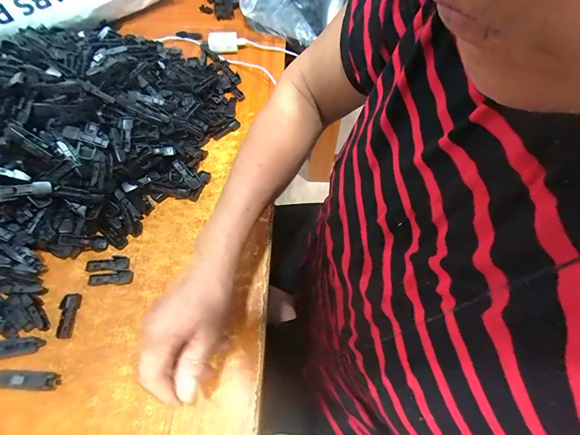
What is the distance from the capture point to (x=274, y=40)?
624 millimetres

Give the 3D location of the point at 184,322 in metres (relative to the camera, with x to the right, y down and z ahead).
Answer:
(-0.088, 0.088, 0.252)

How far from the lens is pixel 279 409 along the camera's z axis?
1.478ft

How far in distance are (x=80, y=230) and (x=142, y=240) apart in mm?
74

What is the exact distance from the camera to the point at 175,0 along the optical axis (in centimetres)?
70.4

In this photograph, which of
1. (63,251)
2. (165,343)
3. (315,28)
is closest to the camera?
(165,343)

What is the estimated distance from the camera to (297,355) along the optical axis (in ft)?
1.63

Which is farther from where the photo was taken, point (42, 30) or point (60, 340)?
point (42, 30)

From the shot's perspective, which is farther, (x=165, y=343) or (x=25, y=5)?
(x=25, y=5)

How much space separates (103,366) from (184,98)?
0.39 meters

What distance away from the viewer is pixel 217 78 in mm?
550

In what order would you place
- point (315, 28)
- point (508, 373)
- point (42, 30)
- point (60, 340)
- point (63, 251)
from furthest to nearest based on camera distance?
point (315, 28) → point (42, 30) → point (63, 251) → point (60, 340) → point (508, 373)

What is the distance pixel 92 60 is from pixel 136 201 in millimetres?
225

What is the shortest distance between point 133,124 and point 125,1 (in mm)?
376

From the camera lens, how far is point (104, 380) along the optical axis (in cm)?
33.1

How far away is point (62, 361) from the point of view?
1.113 ft

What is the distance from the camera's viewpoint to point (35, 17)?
1.737 feet

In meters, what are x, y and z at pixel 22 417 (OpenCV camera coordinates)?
(-0.277, 0.208, 0.314)

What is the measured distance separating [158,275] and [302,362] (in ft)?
0.88

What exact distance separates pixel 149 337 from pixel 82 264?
21.3 centimetres

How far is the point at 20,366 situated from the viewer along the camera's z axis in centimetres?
33.7

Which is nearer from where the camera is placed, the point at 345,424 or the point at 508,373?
the point at 508,373

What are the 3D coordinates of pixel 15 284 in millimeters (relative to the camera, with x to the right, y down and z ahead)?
(-327, 80, 362)
